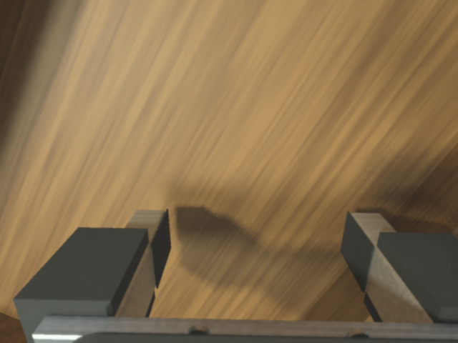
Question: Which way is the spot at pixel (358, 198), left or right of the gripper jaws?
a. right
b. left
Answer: a

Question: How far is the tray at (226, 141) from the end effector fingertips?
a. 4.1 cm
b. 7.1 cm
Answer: a

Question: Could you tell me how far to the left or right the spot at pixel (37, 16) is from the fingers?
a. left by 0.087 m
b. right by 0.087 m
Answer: a

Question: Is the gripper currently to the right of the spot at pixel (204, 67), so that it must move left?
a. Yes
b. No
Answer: a

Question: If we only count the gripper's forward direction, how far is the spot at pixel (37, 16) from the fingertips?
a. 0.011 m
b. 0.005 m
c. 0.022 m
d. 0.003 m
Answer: c

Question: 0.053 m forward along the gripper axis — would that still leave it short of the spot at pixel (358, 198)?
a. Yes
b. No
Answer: b

